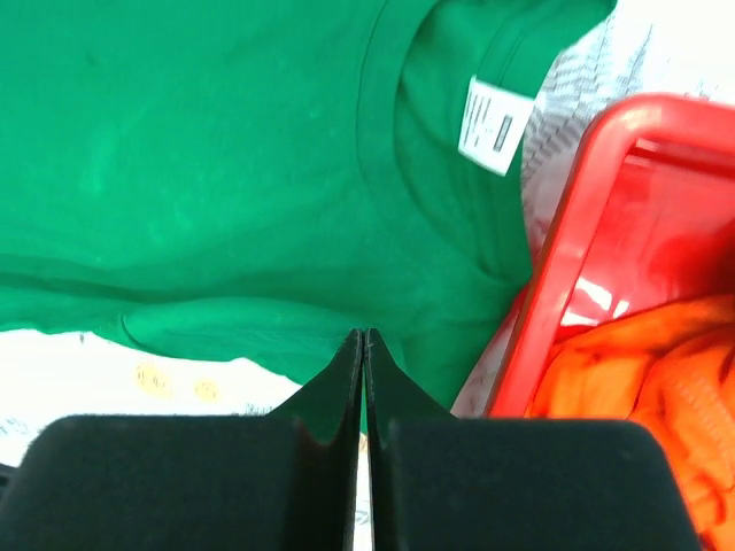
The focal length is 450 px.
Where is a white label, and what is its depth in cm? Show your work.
Pixel: (496, 114)
Endpoints: (476, 162), (504, 89)
Apparent span = √((504 − 476)² + (162 − 89)²) = 78 px
True span ≈ 3.2 cm
Depth = focal length × true span / apparent span = 450 × 3.2 / 78 = 18.5 cm
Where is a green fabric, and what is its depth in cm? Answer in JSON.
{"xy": [236, 178], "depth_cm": 25.8}
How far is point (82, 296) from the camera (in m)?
0.296
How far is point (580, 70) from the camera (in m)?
0.215
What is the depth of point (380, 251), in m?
0.257
